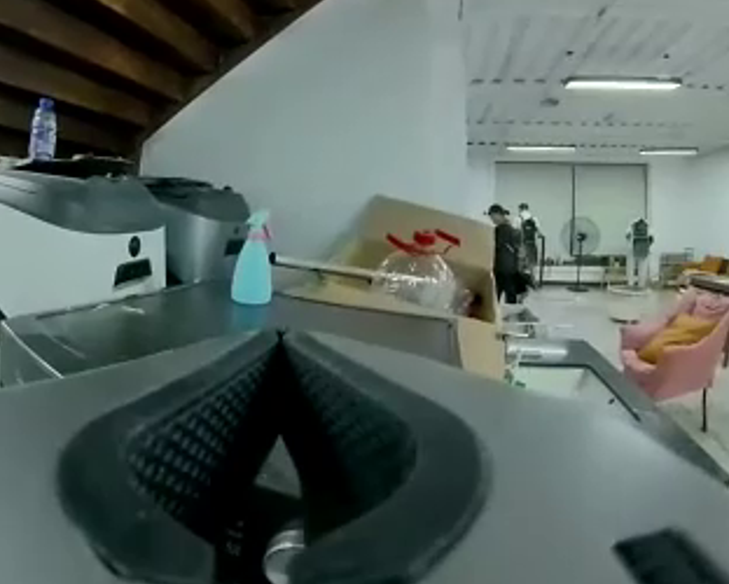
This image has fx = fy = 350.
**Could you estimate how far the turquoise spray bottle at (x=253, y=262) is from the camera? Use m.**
Depth: 0.695 m.

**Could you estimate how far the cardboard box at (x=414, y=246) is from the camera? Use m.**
Depth: 1.008 m.

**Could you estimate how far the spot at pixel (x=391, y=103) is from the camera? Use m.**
Depth: 1.591 m.

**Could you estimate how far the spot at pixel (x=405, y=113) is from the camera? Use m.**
Depth: 1.621 m.

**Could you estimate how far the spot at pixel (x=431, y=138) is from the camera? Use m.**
Depth: 1.701 m.

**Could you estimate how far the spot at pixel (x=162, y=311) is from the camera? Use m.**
Depth: 0.571 m.

